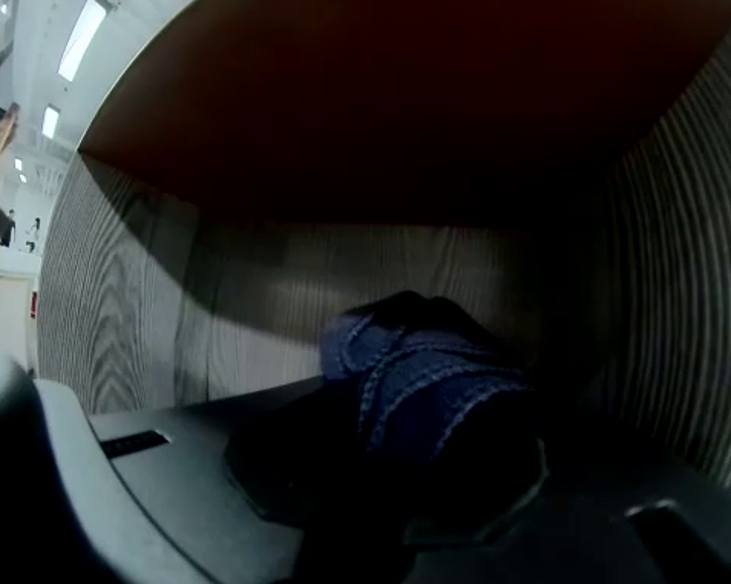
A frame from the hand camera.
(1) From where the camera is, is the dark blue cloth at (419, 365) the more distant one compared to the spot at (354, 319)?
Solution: No
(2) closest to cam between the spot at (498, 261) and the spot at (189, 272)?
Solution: The spot at (498, 261)
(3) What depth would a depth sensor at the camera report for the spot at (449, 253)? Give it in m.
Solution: About 0.132 m
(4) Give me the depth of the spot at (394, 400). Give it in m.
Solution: About 0.088 m
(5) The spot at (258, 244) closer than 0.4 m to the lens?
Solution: Yes
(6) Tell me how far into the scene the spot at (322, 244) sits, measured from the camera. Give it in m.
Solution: About 0.162 m
